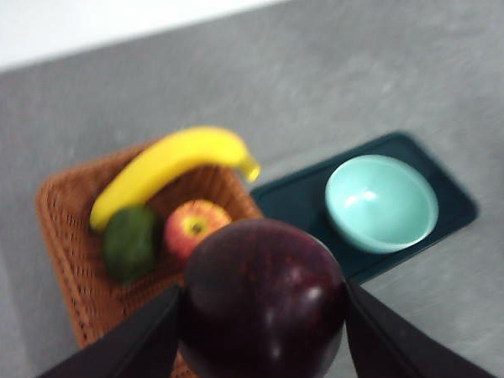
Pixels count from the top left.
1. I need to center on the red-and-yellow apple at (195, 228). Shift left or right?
It's left for the red-and-yellow apple at (195, 228).
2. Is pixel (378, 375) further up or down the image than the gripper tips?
In the image, pixel (378, 375) appears further down.
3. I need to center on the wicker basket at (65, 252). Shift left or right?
It's left for the wicker basket at (65, 252).
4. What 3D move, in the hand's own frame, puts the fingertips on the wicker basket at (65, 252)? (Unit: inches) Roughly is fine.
Move 8 in left, 4 in down and 9 in forward.
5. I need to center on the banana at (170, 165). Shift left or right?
It's left for the banana at (170, 165).
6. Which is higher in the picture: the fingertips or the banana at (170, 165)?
The banana at (170, 165) is higher in the picture.
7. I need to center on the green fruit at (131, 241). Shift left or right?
It's left for the green fruit at (131, 241).
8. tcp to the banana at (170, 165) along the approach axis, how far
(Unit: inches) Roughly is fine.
Around 11 in forward.
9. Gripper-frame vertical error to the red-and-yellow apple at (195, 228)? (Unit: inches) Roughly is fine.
You'd move 3 in down.
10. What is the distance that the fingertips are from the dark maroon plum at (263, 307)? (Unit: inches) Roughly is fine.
approx 1 in
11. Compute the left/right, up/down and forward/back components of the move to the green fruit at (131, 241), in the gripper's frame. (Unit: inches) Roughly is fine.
In the end effector's frame, the offset from the fingertips to the green fruit at (131, 241) is 5 in left, 4 in down and 9 in forward.
